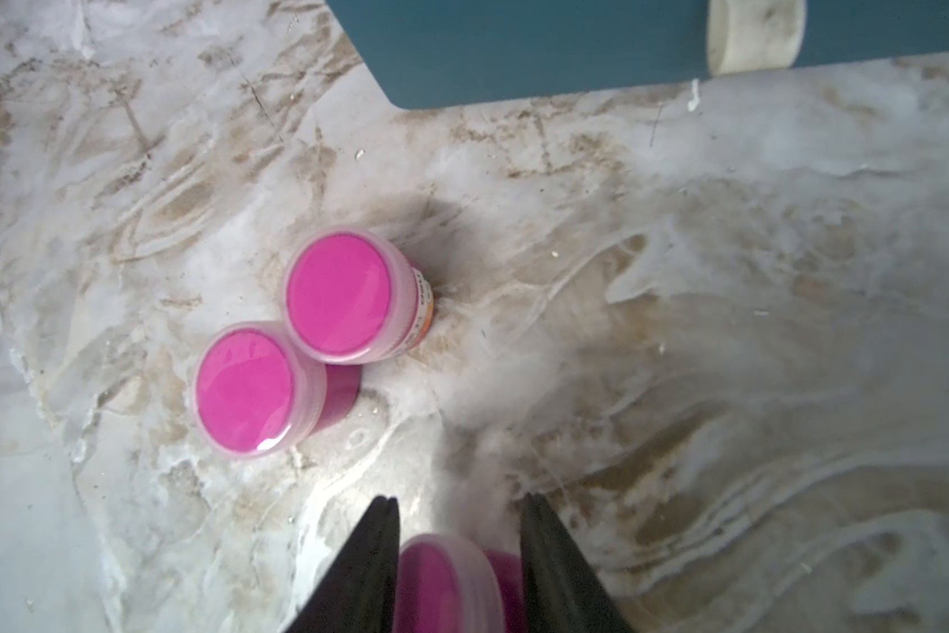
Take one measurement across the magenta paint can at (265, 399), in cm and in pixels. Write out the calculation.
Physical size ≈ 3.0 cm
Edges: (234, 455), (296, 346)
Size in the image = sqrt((296 - 234)^2 + (455 - 346)^2) = 125 px
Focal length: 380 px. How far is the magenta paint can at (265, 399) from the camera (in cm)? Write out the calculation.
Depth = focal length * physical size / size in the image = 380 * 3.0 / 125 = 9.1 cm
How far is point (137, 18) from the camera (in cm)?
16.3
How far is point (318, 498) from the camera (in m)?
0.127
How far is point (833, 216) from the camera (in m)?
0.107
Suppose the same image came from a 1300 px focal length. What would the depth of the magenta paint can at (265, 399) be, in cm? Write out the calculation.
Depth = focal length * physical size / size in the image = 1300 * 3.0 / 125 = 31.2 cm
